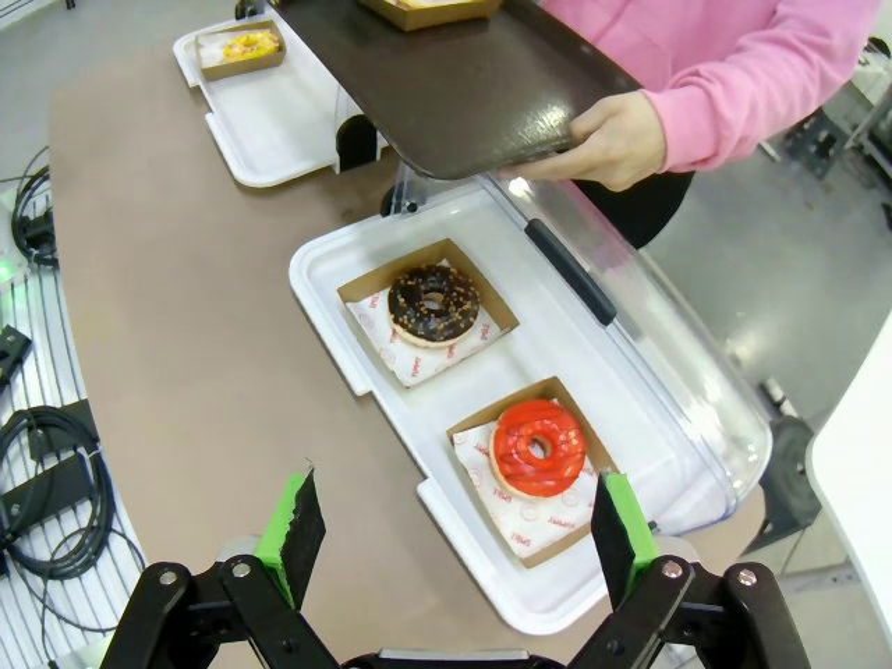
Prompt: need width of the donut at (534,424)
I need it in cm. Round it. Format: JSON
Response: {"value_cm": 9}

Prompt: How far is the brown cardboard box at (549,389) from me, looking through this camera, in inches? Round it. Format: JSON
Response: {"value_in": 19}

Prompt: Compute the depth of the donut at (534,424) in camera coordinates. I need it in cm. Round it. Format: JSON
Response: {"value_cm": 46}

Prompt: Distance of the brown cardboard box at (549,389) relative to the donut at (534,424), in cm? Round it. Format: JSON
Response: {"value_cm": 5}

